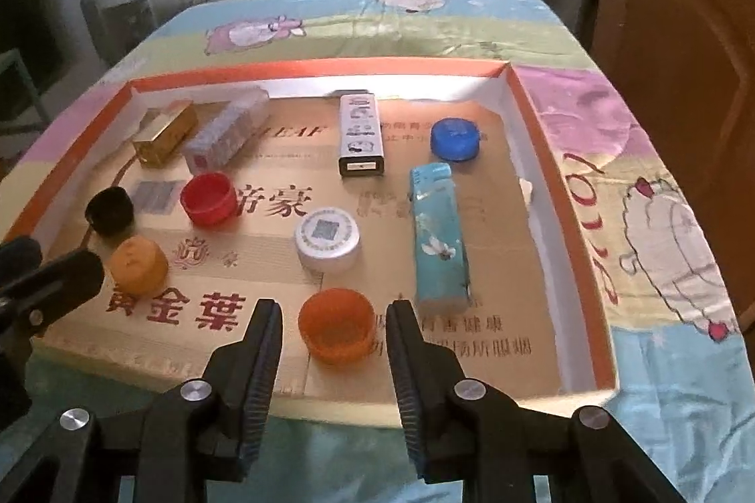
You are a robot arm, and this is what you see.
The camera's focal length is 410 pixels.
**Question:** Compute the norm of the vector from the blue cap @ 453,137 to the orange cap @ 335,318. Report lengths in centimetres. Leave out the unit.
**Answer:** 12.8

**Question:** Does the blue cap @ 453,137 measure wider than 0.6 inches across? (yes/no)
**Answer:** yes

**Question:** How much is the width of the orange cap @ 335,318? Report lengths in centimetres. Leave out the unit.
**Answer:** 2.9

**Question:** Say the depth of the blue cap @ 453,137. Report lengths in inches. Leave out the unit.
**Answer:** 9.0

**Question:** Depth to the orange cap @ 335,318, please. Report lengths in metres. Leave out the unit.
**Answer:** 0.159

